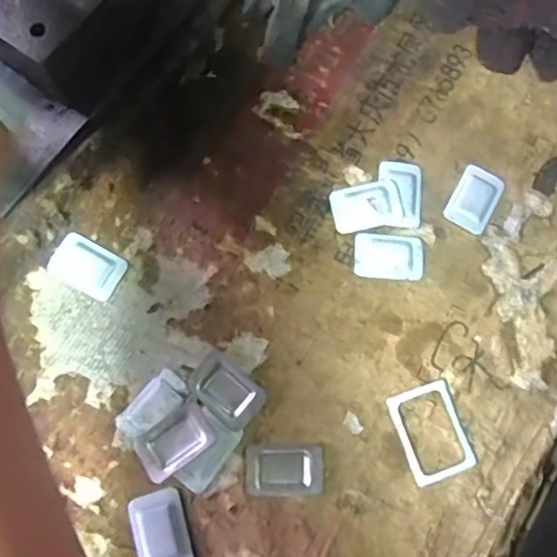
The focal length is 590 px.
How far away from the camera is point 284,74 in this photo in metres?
0.37

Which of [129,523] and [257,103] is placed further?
[257,103]

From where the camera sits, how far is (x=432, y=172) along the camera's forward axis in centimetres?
35.6

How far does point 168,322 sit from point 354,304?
10.5cm

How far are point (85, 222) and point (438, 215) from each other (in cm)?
20.8

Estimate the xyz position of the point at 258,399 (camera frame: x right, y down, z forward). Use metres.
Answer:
(-0.011, 0.064, 0.318)

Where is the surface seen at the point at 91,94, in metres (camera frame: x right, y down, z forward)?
(-0.107, -0.105, 0.338)

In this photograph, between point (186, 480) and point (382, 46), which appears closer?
point (186, 480)

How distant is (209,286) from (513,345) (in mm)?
176

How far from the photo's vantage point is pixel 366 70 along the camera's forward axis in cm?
36.6

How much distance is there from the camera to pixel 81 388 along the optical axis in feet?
1.07

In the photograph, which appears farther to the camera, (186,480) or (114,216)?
(114,216)

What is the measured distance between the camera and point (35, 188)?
1.078 ft

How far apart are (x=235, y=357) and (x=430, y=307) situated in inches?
4.53

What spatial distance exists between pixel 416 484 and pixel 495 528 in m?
0.05

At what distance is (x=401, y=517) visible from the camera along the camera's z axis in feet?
1.02

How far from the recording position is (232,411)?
1.042 feet

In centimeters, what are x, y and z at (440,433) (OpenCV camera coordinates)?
(8.8, 8.5, 32.1)

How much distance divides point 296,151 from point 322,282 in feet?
0.27

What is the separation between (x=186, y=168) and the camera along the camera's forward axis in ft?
1.16

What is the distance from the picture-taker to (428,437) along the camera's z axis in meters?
0.32
